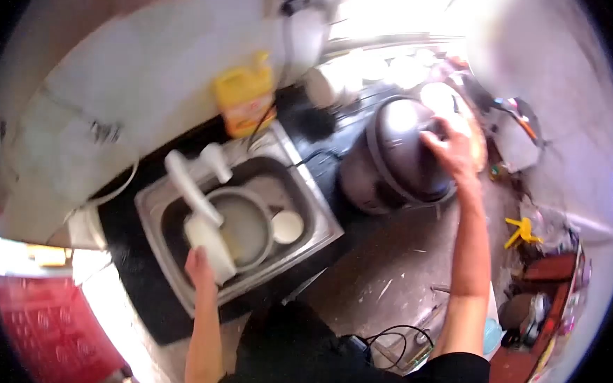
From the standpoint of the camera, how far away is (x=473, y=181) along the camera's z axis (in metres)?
0.277

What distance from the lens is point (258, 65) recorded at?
1.415 ft

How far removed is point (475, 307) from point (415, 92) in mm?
758

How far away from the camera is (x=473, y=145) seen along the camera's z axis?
694 mm

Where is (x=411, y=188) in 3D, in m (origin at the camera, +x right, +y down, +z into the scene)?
(0.207, -0.004, 0.389)

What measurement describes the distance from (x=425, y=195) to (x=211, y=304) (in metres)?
0.501

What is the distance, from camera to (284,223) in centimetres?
71.0

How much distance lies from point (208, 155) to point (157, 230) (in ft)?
0.949

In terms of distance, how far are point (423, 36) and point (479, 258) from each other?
0.944m

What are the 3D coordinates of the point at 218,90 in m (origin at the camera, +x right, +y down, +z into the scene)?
(-0.215, -0.246, 0.451)

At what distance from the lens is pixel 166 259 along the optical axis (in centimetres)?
49.9

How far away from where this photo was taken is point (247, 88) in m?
0.474

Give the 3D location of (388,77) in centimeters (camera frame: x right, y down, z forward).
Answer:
(30.0, -40.9, 65.6)

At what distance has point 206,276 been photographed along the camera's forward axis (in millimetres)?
413

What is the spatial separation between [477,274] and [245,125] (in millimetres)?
643

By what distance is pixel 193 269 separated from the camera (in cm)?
41.5

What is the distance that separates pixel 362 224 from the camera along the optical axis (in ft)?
4.282
